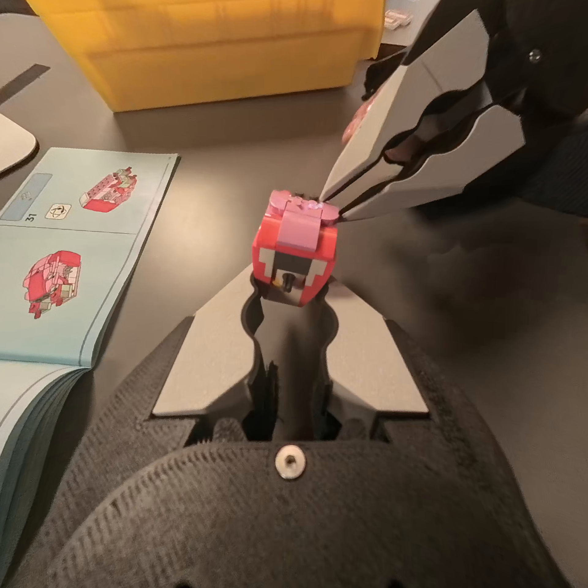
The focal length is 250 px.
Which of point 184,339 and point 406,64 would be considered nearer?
point 184,339

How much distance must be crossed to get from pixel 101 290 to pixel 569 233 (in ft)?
1.191

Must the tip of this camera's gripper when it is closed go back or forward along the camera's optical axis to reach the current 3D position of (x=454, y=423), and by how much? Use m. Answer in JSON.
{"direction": "back", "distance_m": 0.091}

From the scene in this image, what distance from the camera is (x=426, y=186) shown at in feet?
0.389

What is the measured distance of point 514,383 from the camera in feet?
0.495

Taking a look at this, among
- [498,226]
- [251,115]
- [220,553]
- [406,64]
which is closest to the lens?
[220,553]

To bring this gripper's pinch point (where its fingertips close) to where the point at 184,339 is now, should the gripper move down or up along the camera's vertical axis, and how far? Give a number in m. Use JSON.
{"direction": "down", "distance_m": 0.031}

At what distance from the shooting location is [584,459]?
0.134 metres

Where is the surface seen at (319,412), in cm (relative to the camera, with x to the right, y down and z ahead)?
(1.5, 6.8, 14.2)

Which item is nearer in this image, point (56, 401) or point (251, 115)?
point (56, 401)

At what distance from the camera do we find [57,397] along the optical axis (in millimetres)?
130

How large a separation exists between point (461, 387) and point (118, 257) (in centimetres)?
25.0

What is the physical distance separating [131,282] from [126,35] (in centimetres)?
21.5

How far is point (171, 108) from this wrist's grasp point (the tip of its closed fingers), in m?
0.258

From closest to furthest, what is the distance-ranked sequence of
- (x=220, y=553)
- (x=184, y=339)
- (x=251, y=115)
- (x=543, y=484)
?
(x=220, y=553), (x=184, y=339), (x=543, y=484), (x=251, y=115)

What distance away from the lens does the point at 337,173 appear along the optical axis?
0.383ft

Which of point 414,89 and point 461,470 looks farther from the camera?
point 414,89

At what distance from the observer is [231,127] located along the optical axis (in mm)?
257

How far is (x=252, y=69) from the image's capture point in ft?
0.823

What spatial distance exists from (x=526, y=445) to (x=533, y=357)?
0.177 ft

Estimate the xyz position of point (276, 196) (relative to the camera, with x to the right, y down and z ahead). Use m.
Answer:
(-0.008, -0.043, 0.109)

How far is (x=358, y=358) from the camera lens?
78mm

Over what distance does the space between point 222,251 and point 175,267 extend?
0.036 metres

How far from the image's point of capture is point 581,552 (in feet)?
0.386

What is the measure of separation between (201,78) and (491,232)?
0.308 metres

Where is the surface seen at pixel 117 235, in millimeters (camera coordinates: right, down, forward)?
(-138, -46, 193)

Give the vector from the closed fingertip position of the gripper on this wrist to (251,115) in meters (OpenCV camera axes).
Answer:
(-0.046, -0.177, 0.113)
